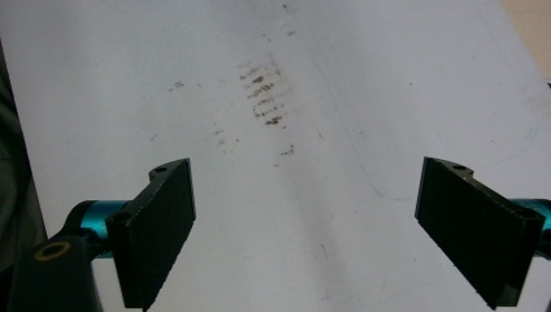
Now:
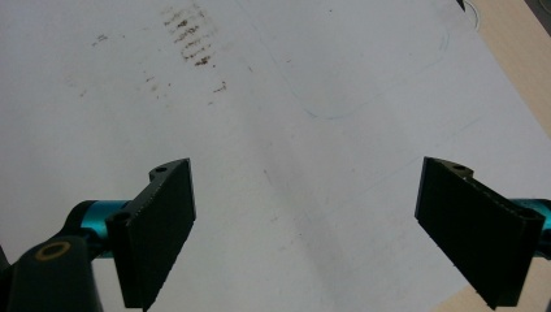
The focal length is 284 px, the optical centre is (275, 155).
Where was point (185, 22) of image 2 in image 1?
[260, 79]
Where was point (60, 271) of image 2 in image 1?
on the gripper
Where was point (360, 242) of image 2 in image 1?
out of view
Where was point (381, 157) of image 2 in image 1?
hidden
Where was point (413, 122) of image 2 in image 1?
hidden
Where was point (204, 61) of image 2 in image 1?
[275, 121]
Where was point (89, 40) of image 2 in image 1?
[166, 86]
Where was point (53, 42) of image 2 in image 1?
[134, 83]
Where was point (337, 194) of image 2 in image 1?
[394, 282]
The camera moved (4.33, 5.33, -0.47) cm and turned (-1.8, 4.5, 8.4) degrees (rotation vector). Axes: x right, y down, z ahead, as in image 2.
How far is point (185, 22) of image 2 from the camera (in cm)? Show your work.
Same point in image 1: (260, 79)
Lens distortion: small
Corrected for the turn = (260, 79) rotated by (1.8, -4.5, -8.4) degrees = (225, 73)
Parallax in y = 73 - 22 = 51 px
Pixels from centre = 73 - 155 = -82 px
Depth = (focal length · move down - pixels from centre · move ahead) / parallax = (284 · 5.33 - (-82) · (-0.47)) / 51 = (1513.72 - 38.54) / 51 = 1475.18 / 51 = 28.9 cm
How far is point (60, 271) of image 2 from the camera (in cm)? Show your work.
Same point in image 1: it moves with the camera, so can't triangulate
Estimated depth ≈ 5.1 cm
